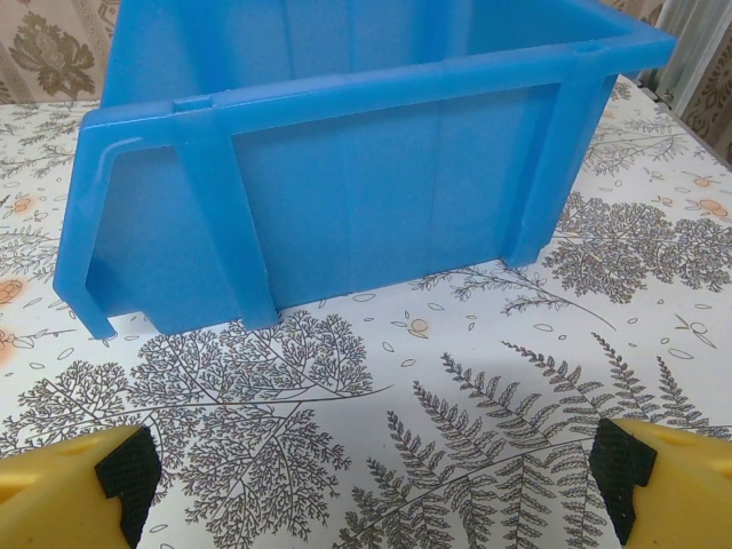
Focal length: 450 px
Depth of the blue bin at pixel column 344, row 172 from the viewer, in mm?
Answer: roughly 168 millimetres
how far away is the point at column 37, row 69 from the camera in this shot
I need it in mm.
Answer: roughly 399 millimetres
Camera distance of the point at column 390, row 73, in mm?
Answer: roughly 144 millimetres
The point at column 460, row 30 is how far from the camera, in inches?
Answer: roughly 10.6 inches
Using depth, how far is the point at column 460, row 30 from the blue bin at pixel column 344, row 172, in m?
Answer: roughly 0.164 metres
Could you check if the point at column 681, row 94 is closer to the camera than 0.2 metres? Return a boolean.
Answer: false
